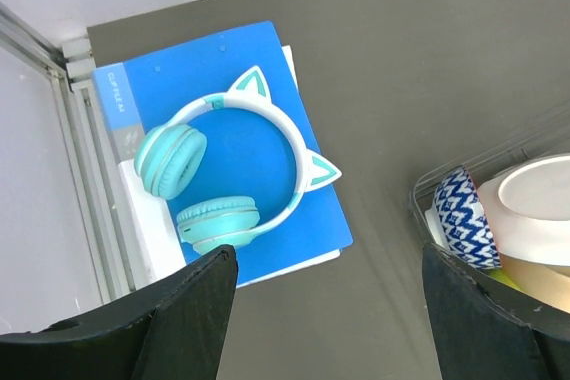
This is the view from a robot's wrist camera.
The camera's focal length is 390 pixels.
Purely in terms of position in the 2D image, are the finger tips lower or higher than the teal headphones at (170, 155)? Lower.
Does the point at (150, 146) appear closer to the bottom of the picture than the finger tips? No.
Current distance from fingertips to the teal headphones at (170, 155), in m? 0.316 m.
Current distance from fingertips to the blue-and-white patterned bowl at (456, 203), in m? 0.271 m.
